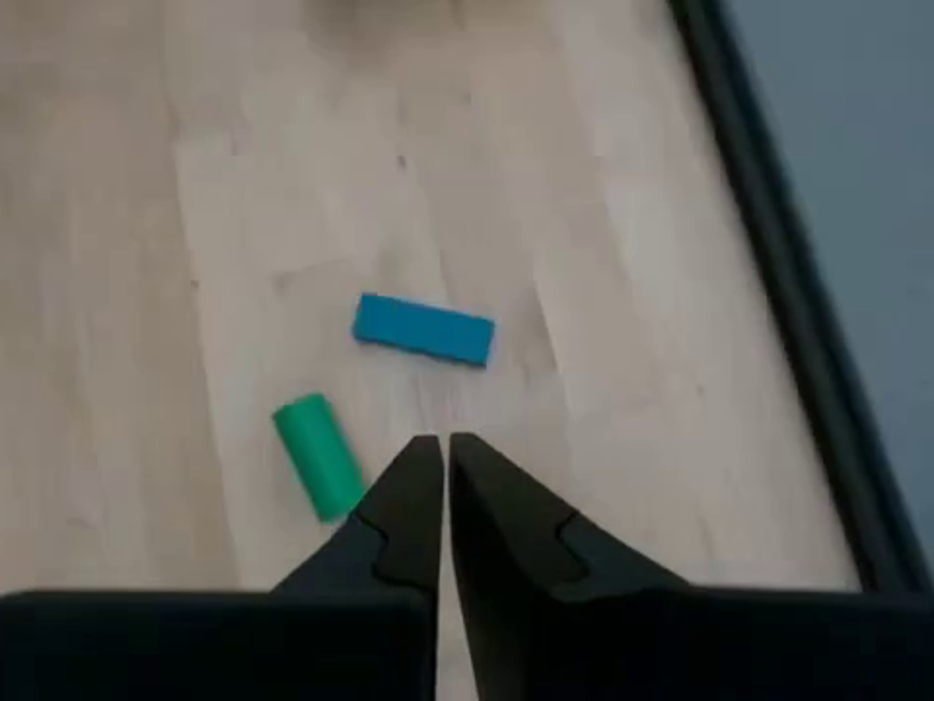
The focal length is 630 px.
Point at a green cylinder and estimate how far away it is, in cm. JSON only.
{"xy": [320, 454], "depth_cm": 30.8}
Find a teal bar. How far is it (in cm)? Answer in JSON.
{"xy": [423, 330], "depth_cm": 32.7}
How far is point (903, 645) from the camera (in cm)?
3.6
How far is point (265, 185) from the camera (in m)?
0.366
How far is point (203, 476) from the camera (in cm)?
34.1
